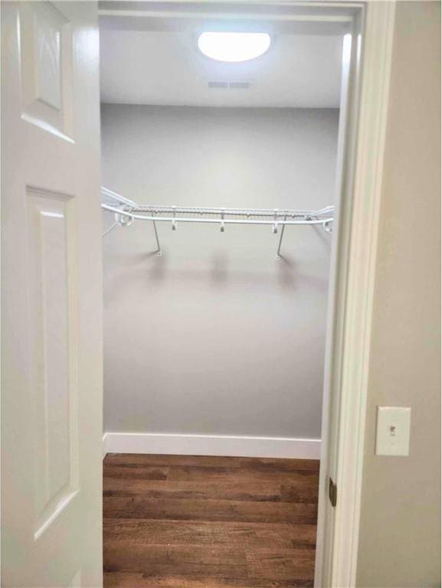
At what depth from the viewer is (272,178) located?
2.44 meters

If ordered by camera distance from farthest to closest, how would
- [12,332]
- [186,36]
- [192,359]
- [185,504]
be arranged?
[192,359] → [185,504] → [186,36] → [12,332]

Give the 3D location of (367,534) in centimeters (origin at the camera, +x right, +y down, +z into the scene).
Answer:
(36, 59, 88)

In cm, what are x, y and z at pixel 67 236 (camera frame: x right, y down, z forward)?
(-33, -12, 78)

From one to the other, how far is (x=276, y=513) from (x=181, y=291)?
4.93 ft

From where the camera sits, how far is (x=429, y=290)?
83 cm

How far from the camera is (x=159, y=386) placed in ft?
8.61

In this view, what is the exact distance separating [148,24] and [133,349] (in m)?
2.07

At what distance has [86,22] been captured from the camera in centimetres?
80

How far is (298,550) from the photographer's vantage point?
72.8 inches

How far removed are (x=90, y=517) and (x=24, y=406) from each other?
1.49 ft

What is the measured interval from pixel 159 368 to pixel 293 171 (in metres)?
1.68

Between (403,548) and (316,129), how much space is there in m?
2.30

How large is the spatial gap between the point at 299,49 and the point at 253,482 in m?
2.48

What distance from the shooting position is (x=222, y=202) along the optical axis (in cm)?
246

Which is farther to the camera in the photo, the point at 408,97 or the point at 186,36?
the point at 186,36

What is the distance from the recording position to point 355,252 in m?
0.83

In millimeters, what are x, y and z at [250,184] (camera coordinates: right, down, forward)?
(204, -750, 2449)

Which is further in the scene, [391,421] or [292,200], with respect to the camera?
[292,200]

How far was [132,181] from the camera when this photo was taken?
2.45m

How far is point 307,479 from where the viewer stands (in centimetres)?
240

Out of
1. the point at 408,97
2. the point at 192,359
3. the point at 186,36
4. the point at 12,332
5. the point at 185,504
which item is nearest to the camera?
the point at 12,332
